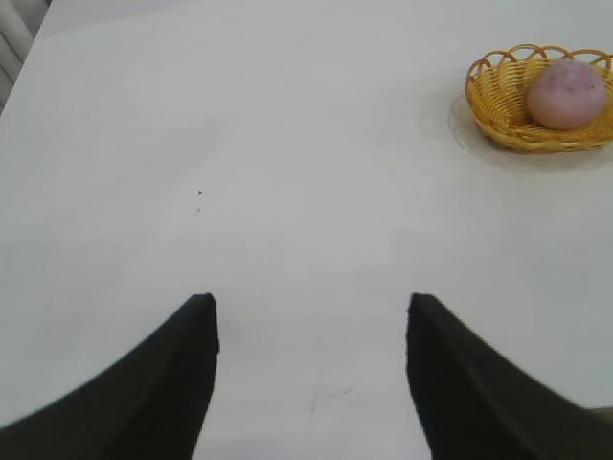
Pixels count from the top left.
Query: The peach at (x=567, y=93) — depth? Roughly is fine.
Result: Roughly 40 cm
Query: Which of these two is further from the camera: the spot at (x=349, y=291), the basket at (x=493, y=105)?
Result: The basket at (x=493, y=105)
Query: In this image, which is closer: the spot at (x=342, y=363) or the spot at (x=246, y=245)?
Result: The spot at (x=342, y=363)
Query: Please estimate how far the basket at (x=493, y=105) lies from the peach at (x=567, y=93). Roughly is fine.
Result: Roughly 6 cm
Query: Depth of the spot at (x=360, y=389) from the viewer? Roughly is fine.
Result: Roughly 30 cm
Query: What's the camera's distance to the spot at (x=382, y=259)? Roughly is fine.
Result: Roughly 36 cm
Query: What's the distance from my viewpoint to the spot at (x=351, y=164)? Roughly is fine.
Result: Roughly 42 cm
